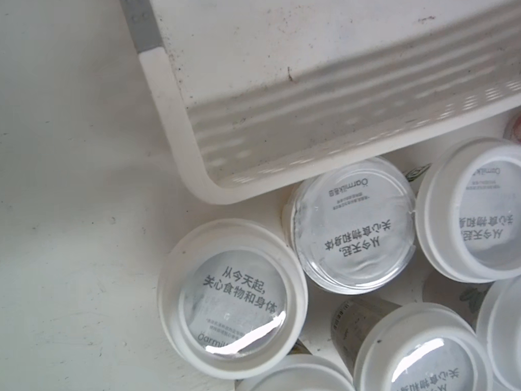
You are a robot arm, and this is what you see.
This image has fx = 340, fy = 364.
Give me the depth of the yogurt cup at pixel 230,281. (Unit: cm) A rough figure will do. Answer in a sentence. The z-distance from the camera to the yogurt cup at pixel 230,281 is 16 centimeters.
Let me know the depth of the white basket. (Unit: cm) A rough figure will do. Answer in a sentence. From the viewpoint of this photo, the white basket is 23 centimeters away.
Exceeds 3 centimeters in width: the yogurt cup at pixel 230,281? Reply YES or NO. YES
